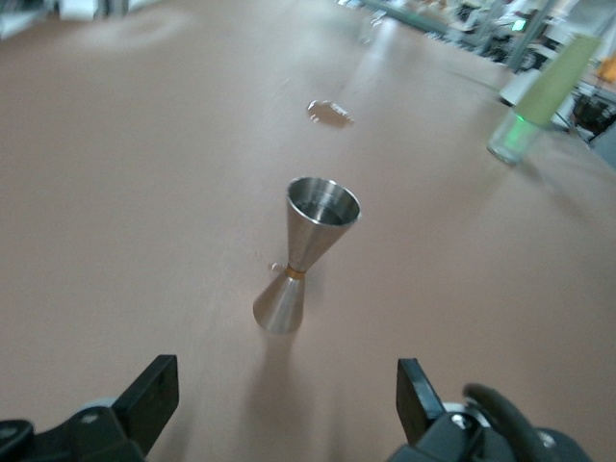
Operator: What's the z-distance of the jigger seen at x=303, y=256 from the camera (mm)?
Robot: 208
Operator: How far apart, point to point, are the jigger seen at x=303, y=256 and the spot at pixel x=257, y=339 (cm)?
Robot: 10.5
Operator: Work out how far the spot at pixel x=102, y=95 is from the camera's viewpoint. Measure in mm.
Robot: 455
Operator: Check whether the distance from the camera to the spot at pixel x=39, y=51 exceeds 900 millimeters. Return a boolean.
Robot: False
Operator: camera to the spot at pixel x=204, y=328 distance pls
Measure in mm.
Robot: 274
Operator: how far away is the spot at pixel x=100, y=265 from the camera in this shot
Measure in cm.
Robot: 28.4
